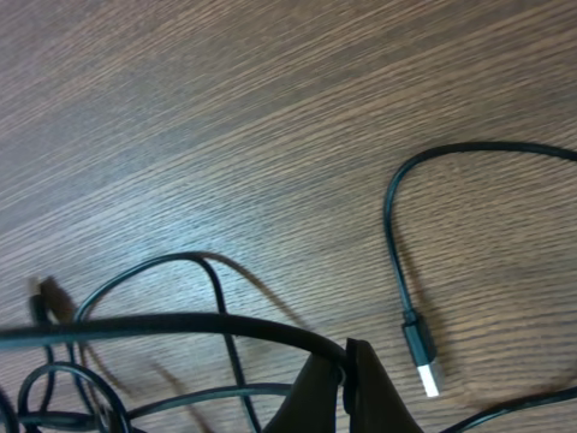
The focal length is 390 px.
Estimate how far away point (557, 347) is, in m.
0.147
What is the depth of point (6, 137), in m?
0.230
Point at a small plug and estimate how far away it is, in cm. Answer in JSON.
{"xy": [418, 338], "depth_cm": 15.5}
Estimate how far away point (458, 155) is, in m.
0.158
